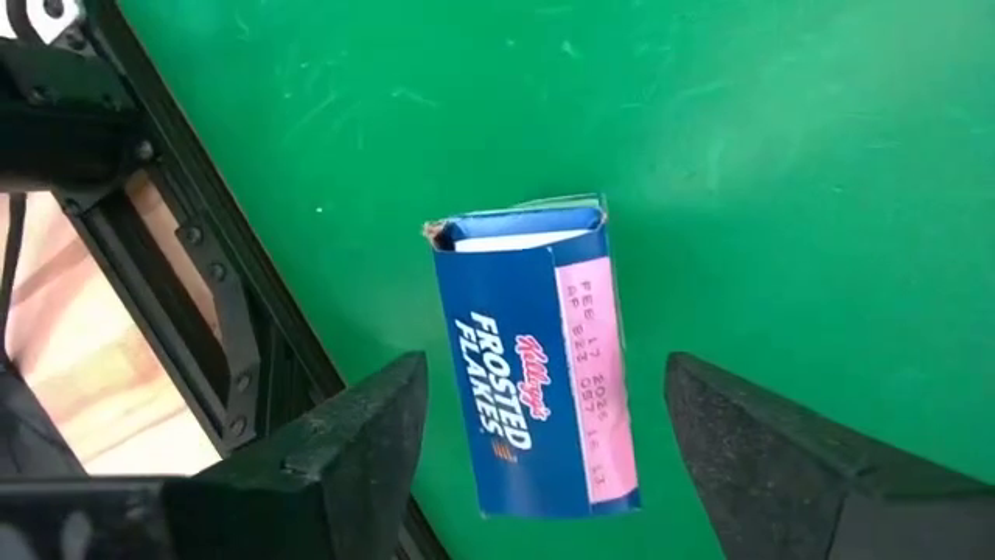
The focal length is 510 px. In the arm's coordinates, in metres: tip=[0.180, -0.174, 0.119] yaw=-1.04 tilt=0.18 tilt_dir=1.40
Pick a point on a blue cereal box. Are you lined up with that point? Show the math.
Blue cereal box: at (538, 367)
Spot straight below the gripper: (548, 370)
Error right in the image ≈ -0.002 m
Error up in the image ≈ 0.000 m
Image right, in the arm's axes = (cos(yaw), sin(yaw)) = (cos(-1.04), sin(-1.04)) = (0.506, -0.862)
Image up, in the arm's axes = (-sin(yaw), cos(yaw)) = (0.862, 0.506)
Move = error right × image right + error up × image up = -0.002 × (0.506, -0.862) + 0.000 × (0.862, 0.506) = (-0.001, 0.002) m
New position = tip + move = (0.180, -0.174) + (-0.001, 0.002) = (0.179, -0.172) m
Length of the move = √((-0.001)² + 0.002²) = 0.002 m
Lined up (within 0.02 m)? 0.002 < 0.02, so yes
